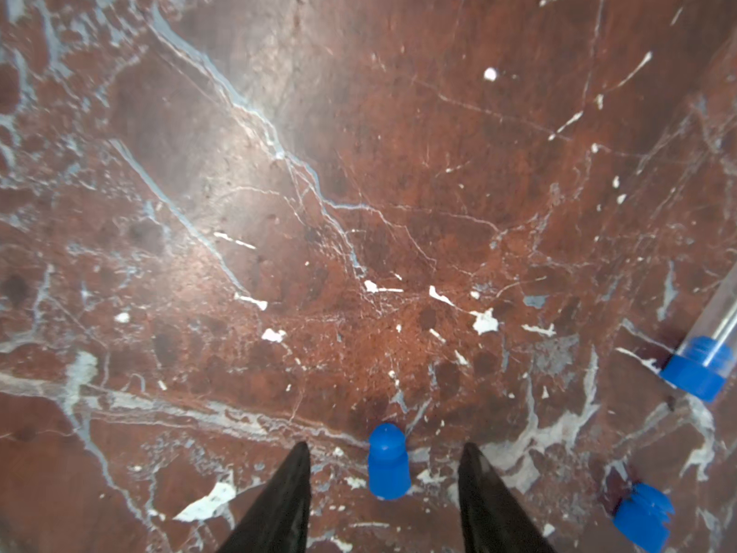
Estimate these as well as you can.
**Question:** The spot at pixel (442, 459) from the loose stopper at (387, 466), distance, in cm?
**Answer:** Best guess: 2.6 centimetres.

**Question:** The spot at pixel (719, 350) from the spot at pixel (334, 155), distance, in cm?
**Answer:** Best guess: 15.6 centimetres.

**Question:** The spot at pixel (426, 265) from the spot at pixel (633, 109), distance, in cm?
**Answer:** Best guess: 9.0 centimetres.

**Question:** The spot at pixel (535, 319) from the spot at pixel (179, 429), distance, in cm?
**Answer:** Best guess: 14.7 centimetres.

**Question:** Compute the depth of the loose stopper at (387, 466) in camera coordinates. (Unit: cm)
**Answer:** It's roughly 11.7 centimetres from the lens.

